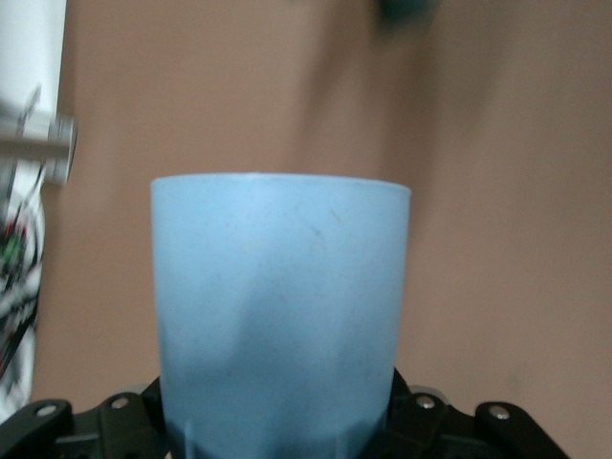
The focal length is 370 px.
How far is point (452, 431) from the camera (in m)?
0.103
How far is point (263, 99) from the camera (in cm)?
45.4
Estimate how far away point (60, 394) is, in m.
0.591
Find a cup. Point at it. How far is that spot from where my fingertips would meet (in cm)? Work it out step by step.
Where the fingertips would meet: at (285, 373), depth ≈ 16.4 cm
Cup: at (279, 267), depth ≈ 8.4 cm
Forward = object depth − fingertip depth = 8.4 − 16.4 = -8.0 cm
Right of the fingertips ≈ 0.4 cm
Down from the fingertips ≈ -5.5 cm
Total distance = √(forward² + right² + down²) = √((-8.0)² + 0.4² + (-5.5)²) = 9.7 cm
